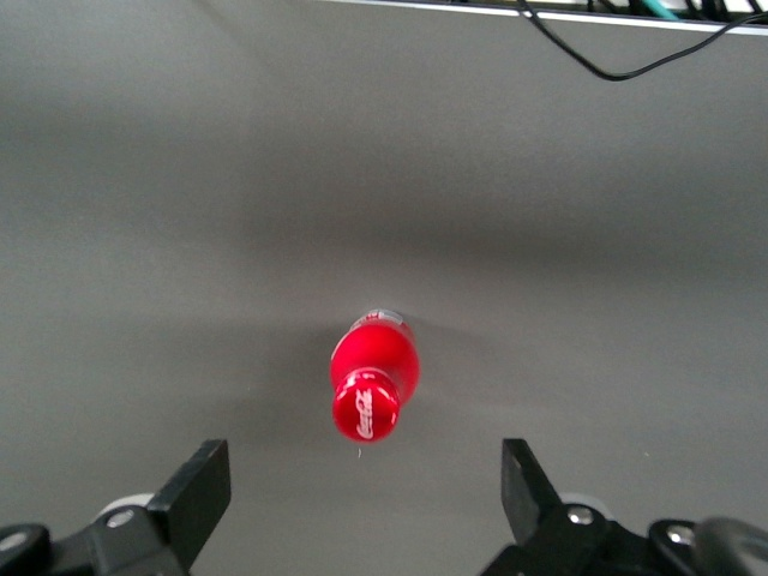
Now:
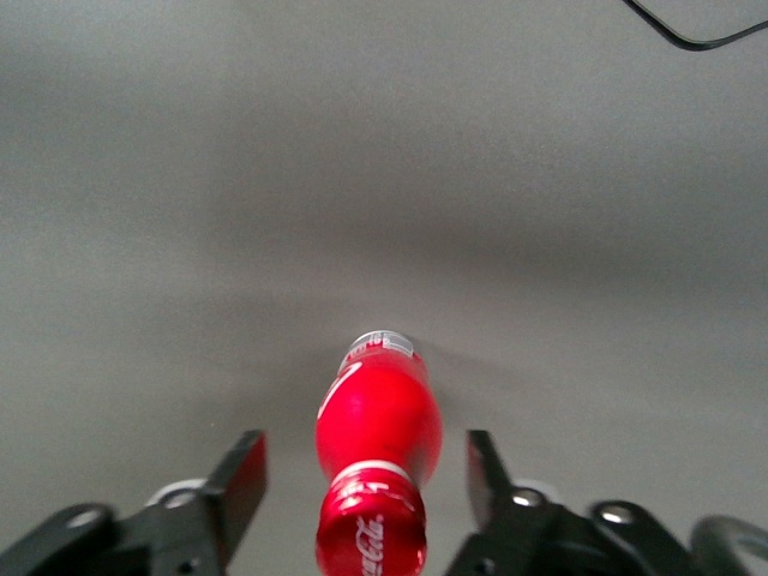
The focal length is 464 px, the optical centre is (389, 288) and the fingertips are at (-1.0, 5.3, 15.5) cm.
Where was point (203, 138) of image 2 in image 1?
[234, 164]
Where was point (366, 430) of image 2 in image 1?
[363, 354]
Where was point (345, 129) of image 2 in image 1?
[344, 153]
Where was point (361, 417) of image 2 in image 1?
[360, 348]
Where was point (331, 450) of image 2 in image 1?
[341, 367]
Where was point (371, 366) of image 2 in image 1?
[368, 325]
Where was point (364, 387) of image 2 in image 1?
[362, 335]
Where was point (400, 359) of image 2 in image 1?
[390, 324]
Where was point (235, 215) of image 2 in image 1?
[261, 223]
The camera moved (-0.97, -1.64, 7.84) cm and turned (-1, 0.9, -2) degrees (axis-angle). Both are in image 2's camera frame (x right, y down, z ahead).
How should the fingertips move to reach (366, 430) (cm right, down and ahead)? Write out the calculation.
Match in image 1: (363, 354)
Lens distortion: small
With the camera's turn undone = (363, 354) rotated by (1, -0.9, 2) degrees = (354, 345)
Shift in y = 345 - 430 = -85 px
Pixels from centre = 345 - 288 = 57 px
Depth = (focal length * move down - pixels from centre * move ahead) / shift = (464 * (-1.64) - 57 * 7.84) / (-85) = (-760.96 - 446.88) / (-85) = -1207.84 / (-85) = 14.2 cm
Right of the camera = (x - centre x) * depth / focal length = (366 - 389) * 14.2 / 464 = -0.7 cm
Down from the camera = (y - centre y) * depth / focal length = (430 - 288) * 14.2 / 464 = 4.3 cm
Offset = (right, down, depth) - fingertips = (-0.7, 4.3, 14.2) - (-1.0, 5.3, 15.5) = (0.3, -1.0, -1.3) cm
Between the fingers? maybe
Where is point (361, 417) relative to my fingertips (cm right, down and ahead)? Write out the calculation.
Match in image 1: (360, 348)
Lens distortion: small
With the camera's turn undone = (360, 348) rotated by (1, -0.9, 2) degrees = (351, 339)
Shift in y = 339 - 417 = -78 px
Pixels from centre = 339 - 288 = 51 px
Depth = (focal length * move down - pixels from centre * move ahead) / shift = (464 * (-1.64) - 51 * 7.84) / (-78) = (-760.96 - 399.84) / (-78) = -1160.8 / (-78) = 14.9 cm
Right of the camera = (x - centre x) * depth / focal length = (361 - 389) * 14.9 / 464 = -0.9 cm
Down from the camera = (y - centre y) * depth / focal length = (417 - 288) * 14.9 / 464 = 4.1 cm
Offset = (right, down, depth) - fingertips = (-0.9, 4.1, 14.9) - (-1.0, 5.3, 15.5) = (0.1, -1.2, -0.6) cm
Between the fingers? maybe
